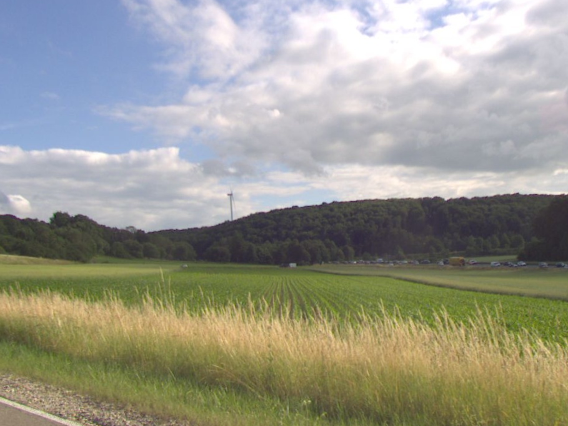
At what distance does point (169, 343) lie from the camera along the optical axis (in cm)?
915

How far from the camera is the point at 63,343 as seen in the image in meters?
11.0

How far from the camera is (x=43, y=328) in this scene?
1170 cm

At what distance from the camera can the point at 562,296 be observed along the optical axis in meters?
59.5

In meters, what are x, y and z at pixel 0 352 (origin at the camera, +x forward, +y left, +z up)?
(10.92, 4.92, -2.37)

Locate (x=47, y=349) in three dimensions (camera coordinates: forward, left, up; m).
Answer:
(11.33, 4.27, -2.41)

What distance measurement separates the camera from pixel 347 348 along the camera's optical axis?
880 cm

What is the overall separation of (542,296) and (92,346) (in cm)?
6182

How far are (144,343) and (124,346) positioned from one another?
2.37 ft

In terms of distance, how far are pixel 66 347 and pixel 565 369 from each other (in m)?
13.7

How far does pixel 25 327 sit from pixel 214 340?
212 inches

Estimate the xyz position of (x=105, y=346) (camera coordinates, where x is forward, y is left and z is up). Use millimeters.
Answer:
(10650, 3034, -2227)

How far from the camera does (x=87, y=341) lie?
36.0 ft

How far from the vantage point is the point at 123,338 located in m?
11.8

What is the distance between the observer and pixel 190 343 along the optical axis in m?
9.97

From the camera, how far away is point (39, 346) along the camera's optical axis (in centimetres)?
1167
